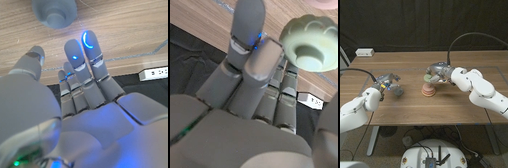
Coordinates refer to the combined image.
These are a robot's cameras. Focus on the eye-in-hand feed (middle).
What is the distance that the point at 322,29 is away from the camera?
0.114 meters

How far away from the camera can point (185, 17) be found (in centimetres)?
46.9

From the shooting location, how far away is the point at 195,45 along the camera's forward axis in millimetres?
574

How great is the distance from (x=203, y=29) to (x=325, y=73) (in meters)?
0.398

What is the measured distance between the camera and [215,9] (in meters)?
0.383

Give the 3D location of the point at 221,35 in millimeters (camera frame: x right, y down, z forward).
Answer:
(-95, -136, 501)

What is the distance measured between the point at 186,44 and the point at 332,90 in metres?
0.569

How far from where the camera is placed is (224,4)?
0.350 meters

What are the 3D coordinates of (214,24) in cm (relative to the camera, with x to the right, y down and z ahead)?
(-10.3, -14.8, 45.3)

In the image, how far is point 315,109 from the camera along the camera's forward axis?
0.905 meters

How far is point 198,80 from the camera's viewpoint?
582mm

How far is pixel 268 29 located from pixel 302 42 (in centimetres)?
27.3

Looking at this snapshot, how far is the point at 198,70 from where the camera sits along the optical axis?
1.903ft
